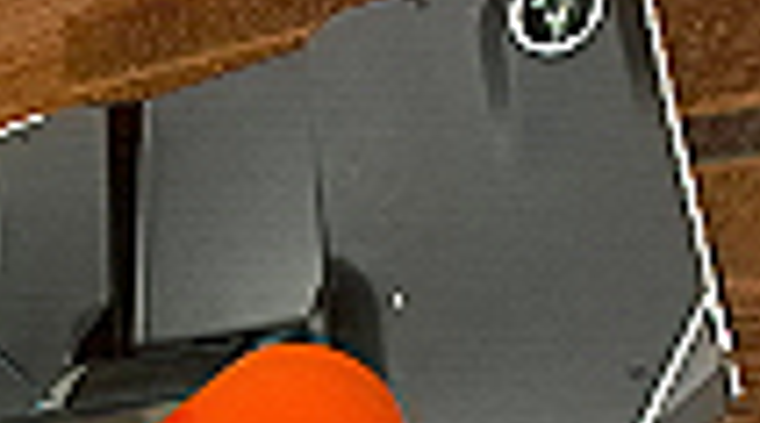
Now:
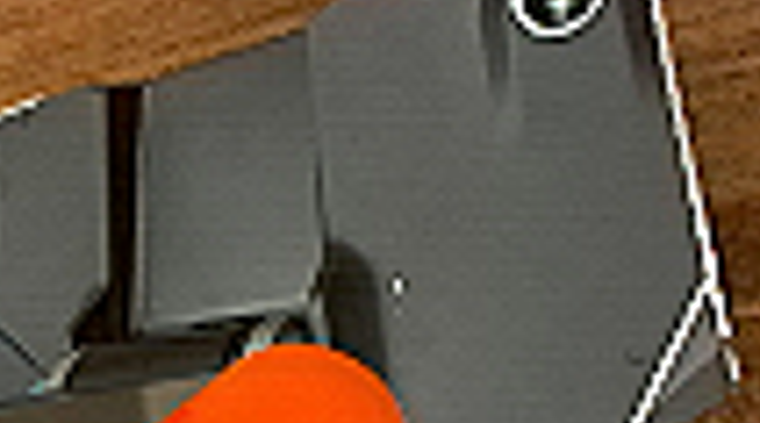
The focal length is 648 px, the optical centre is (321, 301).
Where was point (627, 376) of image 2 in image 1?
[629, 392]
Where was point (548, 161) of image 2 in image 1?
[547, 176]
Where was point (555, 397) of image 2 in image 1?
[557, 413]
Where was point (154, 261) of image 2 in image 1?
[155, 277]
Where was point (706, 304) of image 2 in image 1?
[706, 320]
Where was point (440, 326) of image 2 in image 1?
[442, 341]
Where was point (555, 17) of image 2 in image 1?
[554, 32]
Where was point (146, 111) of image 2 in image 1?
[147, 127]
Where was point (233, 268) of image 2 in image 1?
[233, 284]
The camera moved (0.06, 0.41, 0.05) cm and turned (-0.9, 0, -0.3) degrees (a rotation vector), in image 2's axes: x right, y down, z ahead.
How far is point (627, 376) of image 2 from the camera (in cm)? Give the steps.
Same point in image 1: (629, 392)
Lens distortion: small
Without the rotation = (629, 392) rotated by (0.9, 0, 0.3) degrees = (628, 383)
Disparity in y = 383 - 376 = 7 px, too small to triangulate
Depth by eye ≈ 36.6 cm
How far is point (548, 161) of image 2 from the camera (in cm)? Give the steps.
Same point in image 1: (547, 176)
Lens distortion: small
Without the rotation = (547, 176) rotated by (0.9, 0, 0.3) degrees = (548, 167)
Disparity in y = 167 - 161 = 6 px, too small to triangulate
Depth by eye ≈ 40.4 cm
